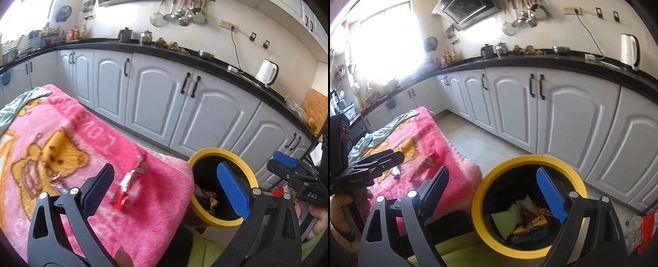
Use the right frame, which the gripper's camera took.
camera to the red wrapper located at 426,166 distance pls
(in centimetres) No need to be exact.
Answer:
roughly 28 cm
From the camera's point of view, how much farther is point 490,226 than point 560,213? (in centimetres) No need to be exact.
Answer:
roughly 20 cm
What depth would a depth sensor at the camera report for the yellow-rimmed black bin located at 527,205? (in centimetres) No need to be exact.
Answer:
roughly 37 cm
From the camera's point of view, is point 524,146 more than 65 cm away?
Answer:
yes
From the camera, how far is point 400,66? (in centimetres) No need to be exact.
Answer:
roughly 150 cm
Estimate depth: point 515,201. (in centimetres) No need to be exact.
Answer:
roughly 43 cm
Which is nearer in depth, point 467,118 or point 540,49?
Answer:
point 540,49
